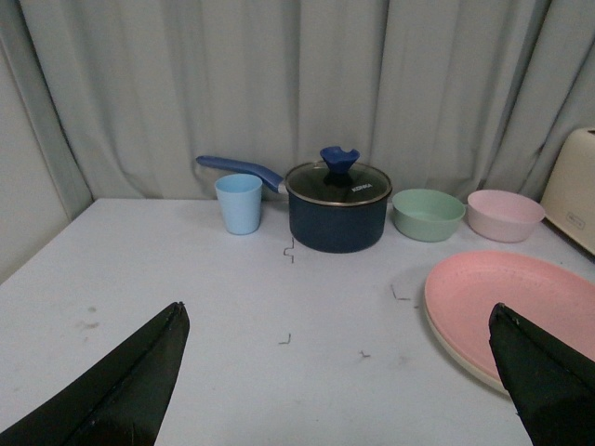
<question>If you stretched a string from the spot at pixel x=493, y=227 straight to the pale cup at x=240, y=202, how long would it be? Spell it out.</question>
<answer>Forty-one centimetres.</answer>
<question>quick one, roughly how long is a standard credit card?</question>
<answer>About 8.6 cm</answer>
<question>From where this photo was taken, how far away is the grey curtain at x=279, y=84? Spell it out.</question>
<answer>Fifty-eight centimetres.</answer>
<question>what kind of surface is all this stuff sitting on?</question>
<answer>Everything is sitting on a white tabletop with a few small dark marks on it.</answer>
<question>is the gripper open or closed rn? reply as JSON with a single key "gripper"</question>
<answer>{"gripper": "open"}</answer>
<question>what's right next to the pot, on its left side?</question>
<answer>A light blue cup is next to the pot on its left.</answer>
